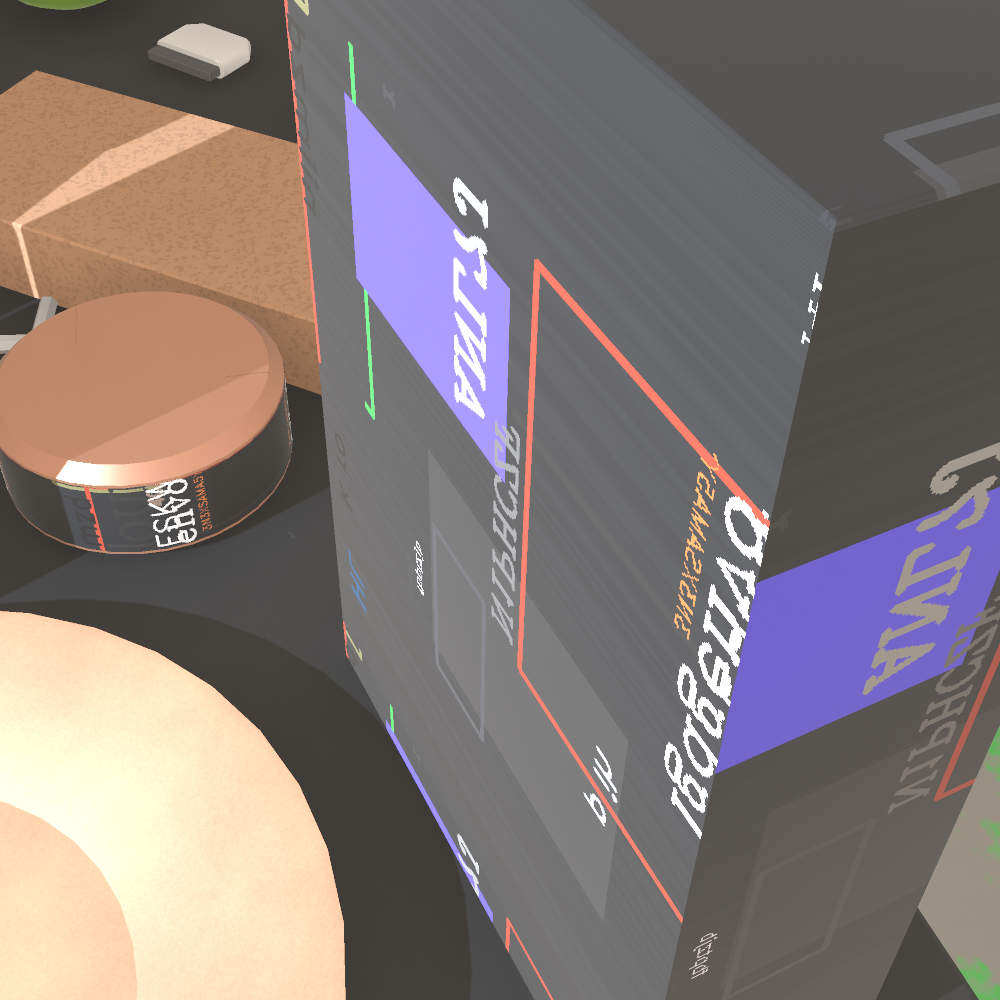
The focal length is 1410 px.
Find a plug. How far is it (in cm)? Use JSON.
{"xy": [202, 51], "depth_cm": 59.3}
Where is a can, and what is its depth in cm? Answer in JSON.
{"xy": [143, 422], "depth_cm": 39.1}
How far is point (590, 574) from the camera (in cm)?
20.3
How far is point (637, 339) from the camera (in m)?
0.167
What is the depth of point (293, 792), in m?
0.327
